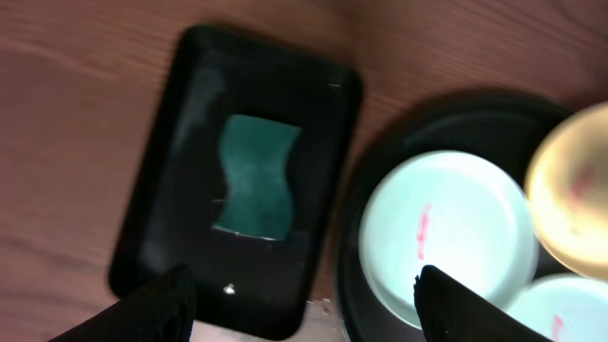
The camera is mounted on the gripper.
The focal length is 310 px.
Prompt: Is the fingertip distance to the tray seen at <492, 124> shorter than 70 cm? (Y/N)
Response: Y.

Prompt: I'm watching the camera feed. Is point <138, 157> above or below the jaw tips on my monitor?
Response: Above.

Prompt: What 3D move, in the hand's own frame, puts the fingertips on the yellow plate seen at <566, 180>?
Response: Right by 28.3 cm, then down by 8.2 cm, then forward by 22.3 cm.

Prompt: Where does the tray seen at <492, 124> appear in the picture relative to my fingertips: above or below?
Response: Above.

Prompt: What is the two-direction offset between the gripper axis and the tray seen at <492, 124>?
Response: Right by 20.9 cm, then down by 3.2 cm.

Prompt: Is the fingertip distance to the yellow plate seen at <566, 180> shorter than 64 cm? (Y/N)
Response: Y.

